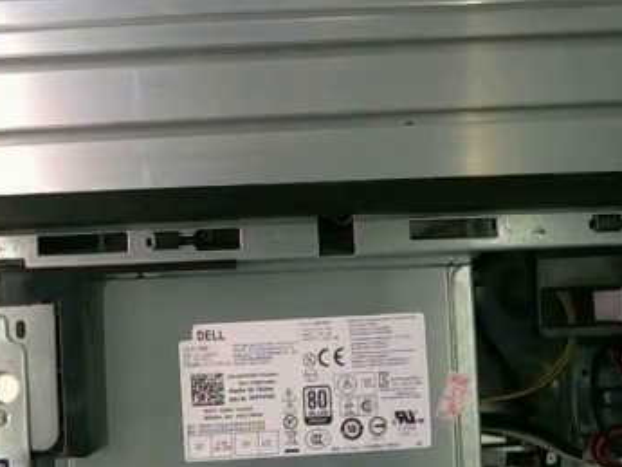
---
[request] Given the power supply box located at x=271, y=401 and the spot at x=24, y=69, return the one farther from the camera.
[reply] The spot at x=24, y=69
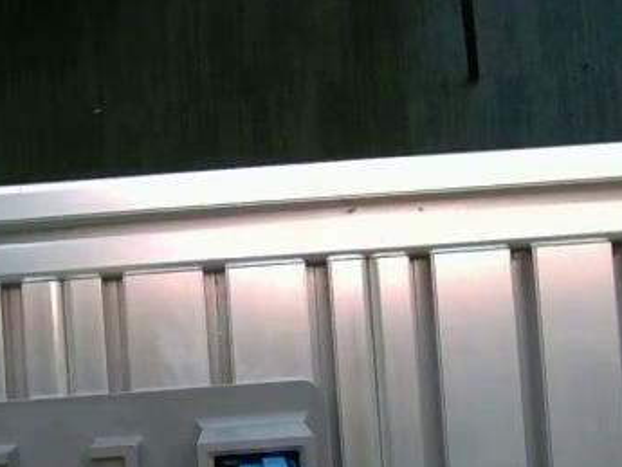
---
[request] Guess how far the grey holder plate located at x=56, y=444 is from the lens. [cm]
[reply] About 25.0 cm
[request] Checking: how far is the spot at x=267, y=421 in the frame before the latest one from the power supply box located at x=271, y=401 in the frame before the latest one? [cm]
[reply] About 0.6 cm
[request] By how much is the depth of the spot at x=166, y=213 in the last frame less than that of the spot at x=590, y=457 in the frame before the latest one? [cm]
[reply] 7.7 cm
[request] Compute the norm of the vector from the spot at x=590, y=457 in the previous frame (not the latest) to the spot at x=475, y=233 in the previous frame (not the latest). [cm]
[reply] About 18.8 cm
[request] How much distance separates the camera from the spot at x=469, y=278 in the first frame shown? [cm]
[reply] About 23.0 cm
